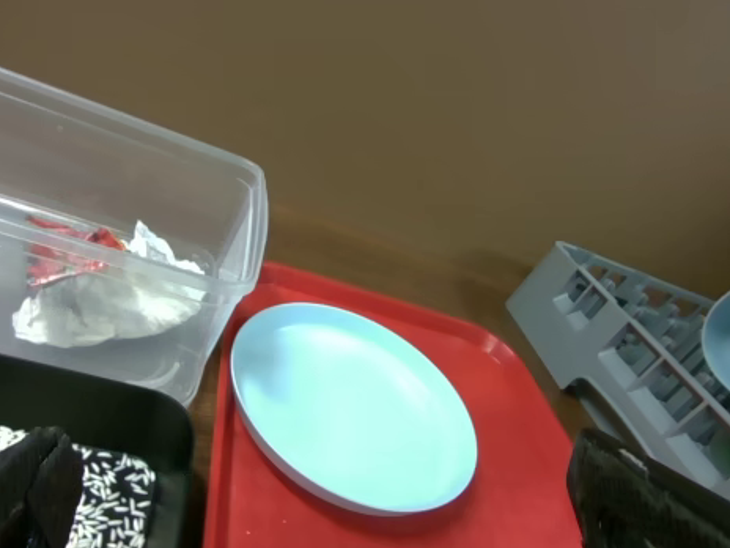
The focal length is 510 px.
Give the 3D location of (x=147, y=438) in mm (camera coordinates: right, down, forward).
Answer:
(-114, 86, 258)

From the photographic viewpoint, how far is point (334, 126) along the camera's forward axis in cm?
58.1

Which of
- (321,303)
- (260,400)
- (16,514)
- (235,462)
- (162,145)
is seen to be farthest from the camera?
(321,303)

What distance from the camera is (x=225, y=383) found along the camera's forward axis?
0.323 m

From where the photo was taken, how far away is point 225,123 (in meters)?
0.557

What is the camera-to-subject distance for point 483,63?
22.60 inches

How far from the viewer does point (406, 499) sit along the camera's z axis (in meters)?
0.314

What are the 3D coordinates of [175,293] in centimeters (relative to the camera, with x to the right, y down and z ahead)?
(-10.5, 1.1, 27.6)

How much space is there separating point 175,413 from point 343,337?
7.62 inches

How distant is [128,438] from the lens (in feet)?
0.844

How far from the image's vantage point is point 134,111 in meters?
0.532

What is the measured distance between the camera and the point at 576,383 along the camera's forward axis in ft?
1.764

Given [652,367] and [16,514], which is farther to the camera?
[652,367]

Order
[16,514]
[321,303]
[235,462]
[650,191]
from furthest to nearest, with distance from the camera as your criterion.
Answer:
1. [650,191]
2. [321,303]
3. [235,462]
4. [16,514]

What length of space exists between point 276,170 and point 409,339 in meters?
0.258

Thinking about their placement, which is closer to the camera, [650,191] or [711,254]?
[650,191]

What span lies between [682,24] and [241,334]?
23.38 inches

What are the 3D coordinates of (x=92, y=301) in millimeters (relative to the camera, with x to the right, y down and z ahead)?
(-157, 16, 281)

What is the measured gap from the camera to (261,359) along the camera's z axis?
36.3cm

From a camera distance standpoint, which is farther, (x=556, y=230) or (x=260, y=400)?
(x=556, y=230)

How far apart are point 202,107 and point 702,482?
1.863 feet

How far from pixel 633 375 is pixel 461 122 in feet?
1.065

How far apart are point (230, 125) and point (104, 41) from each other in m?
0.147
